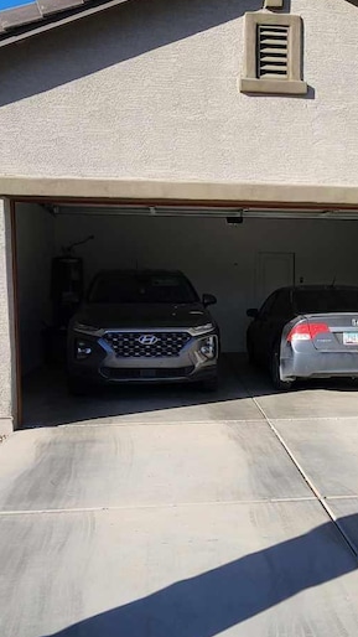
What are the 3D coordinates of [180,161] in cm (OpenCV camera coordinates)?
(3, -162, 738)

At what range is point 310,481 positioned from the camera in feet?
17.1

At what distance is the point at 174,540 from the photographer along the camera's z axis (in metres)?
4.06

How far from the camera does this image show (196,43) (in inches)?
291

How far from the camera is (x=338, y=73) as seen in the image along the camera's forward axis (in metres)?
7.47

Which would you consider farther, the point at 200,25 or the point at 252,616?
the point at 200,25

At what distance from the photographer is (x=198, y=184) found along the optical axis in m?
7.38

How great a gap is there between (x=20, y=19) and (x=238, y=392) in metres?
5.08

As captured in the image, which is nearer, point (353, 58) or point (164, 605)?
point (164, 605)

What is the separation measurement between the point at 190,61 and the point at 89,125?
123cm

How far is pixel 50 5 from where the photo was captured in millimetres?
7008

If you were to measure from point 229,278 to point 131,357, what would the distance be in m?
6.56

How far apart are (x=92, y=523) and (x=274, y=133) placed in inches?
185

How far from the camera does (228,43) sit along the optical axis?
7408mm

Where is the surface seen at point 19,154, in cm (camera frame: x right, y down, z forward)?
(-157, -163, 729)

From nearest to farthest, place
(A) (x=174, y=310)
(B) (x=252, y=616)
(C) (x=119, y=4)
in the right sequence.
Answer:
(B) (x=252, y=616)
(C) (x=119, y=4)
(A) (x=174, y=310)

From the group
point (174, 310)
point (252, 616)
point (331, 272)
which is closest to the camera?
point (252, 616)

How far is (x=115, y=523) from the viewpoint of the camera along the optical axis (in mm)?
4404

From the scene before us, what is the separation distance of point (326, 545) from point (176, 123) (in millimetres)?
4871

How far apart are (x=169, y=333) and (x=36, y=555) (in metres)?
4.57

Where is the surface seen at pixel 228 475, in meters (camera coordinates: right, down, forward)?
(0.39, 1.23, 5.40)

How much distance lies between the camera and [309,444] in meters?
6.39

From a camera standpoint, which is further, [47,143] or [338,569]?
[47,143]
